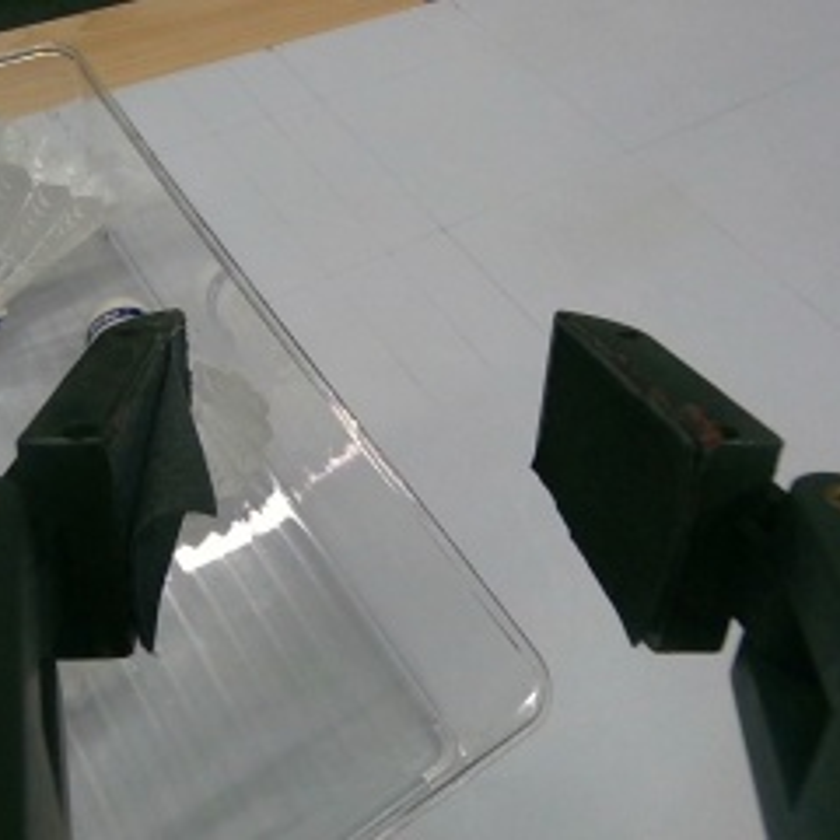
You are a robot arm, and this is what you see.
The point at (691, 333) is 0.0 inches above the table.
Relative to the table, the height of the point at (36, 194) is 2.8 inches.
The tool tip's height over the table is 5.6 inches.
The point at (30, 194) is 2.8 inches above the table.
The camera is 9.1 inches above the table.
